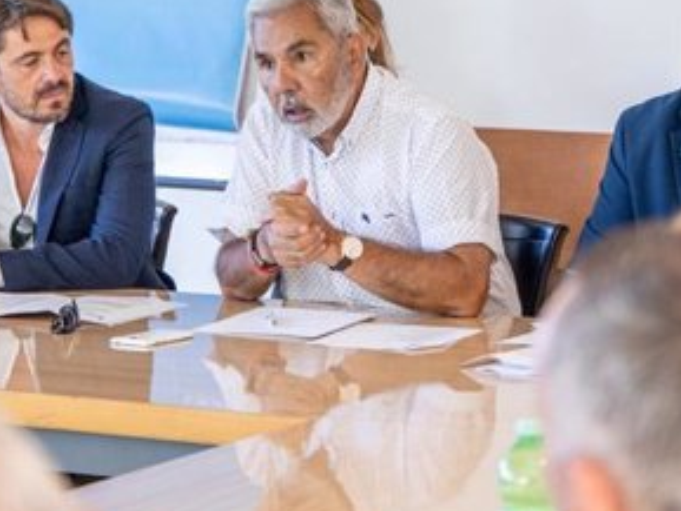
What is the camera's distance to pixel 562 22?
20.2 ft

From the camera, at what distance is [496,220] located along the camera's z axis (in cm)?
442

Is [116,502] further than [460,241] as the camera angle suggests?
No

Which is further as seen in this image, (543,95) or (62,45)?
(543,95)

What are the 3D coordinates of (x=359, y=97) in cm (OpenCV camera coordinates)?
(4, -32, 453)

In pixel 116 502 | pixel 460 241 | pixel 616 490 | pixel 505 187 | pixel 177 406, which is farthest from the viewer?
pixel 505 187

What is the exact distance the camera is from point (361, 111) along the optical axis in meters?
4.51

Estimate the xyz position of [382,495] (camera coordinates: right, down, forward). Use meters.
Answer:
(0.05, 0.29, 2.75)

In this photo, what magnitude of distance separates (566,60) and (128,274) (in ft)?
6.64

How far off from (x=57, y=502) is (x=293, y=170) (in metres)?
3.54

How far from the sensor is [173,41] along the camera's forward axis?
624cm

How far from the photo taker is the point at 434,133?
14.5ft

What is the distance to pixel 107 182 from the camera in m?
4.62

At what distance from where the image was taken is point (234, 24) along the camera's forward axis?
6.15 metres

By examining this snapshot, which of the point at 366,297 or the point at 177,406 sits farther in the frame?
the point at 366,297

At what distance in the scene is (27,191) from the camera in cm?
469

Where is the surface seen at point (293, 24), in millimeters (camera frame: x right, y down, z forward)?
(-93, -461, 4449)

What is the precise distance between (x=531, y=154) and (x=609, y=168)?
123 centimetres

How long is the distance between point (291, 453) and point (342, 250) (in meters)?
1.30

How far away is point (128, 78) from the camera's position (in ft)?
20.7

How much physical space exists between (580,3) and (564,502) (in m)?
4.79

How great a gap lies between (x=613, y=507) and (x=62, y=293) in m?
3.09

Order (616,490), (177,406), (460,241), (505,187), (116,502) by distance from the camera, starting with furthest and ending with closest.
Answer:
(505,187) → (460,241) → (177,406) → (116,502) → (616,490)
